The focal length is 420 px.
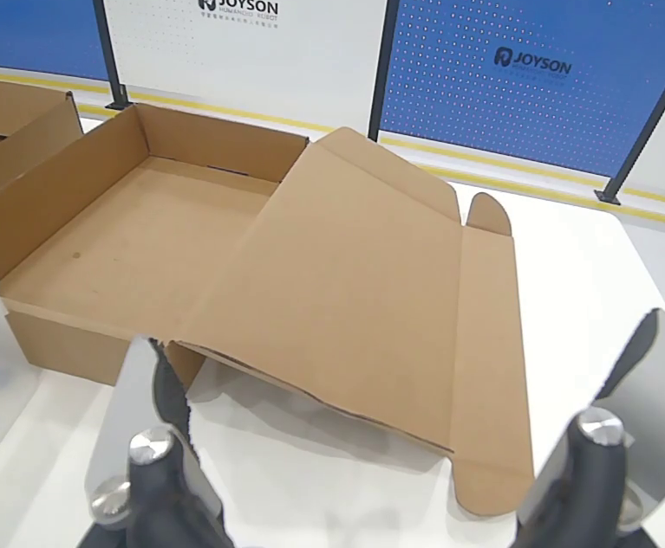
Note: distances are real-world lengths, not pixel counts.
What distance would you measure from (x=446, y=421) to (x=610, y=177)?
2690 millimetres

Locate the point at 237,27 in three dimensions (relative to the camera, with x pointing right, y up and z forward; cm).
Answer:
(-48.4, 127.3, 230.2)

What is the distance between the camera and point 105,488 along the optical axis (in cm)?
8.1

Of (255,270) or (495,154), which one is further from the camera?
(495,154)

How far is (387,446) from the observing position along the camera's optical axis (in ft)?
0.949

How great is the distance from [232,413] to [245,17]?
2437 millimetres

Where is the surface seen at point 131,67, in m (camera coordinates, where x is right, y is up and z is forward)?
(-1.133, 1.171, 2.553)

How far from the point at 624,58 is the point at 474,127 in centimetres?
79.1

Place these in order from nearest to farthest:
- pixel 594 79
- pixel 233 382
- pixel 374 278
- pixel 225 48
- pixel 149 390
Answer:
pixel 149 390 → pixel 233 382 → pixel 374 278 → pixel 594 79 → pixel 225 48

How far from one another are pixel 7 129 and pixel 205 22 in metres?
2.110

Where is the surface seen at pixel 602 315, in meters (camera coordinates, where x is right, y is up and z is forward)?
(0.290, -0.043, 0.413)

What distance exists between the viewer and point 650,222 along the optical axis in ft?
7.092

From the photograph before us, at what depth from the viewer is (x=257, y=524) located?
0.247m

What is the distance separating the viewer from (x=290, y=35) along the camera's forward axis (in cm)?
227.5

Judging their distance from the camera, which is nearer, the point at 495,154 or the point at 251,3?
the point at 251,3

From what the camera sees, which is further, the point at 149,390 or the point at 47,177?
the point at 47,177

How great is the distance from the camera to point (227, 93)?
255.0cm

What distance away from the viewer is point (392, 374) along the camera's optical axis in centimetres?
30.4

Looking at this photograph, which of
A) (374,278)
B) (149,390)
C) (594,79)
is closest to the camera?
(149,390)

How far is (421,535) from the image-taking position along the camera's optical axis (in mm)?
244

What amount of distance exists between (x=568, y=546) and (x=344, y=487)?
9.19 inches

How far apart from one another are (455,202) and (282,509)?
15.76 inches

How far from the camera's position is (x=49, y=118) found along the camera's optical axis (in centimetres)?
49.1
